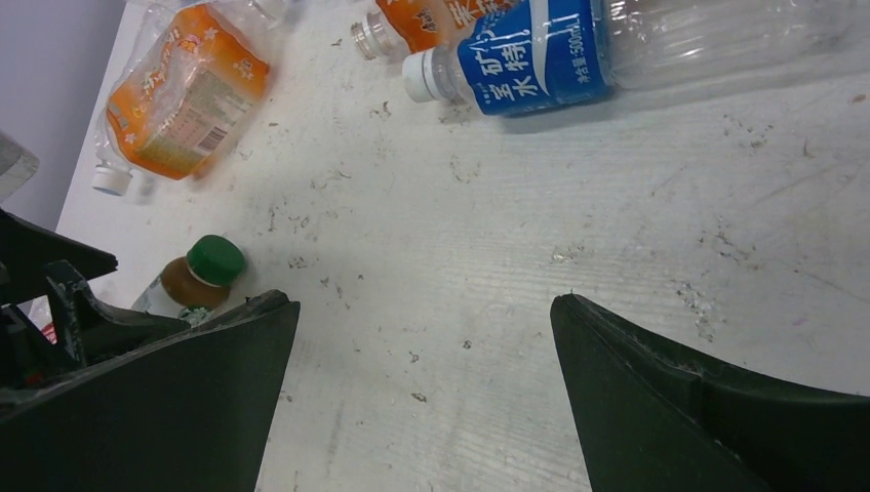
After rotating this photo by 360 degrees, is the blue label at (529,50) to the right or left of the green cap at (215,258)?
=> right
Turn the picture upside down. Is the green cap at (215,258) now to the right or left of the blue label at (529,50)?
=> right
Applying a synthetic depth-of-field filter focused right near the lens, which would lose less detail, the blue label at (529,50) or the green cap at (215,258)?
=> the blue label
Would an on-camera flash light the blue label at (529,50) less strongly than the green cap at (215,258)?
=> no
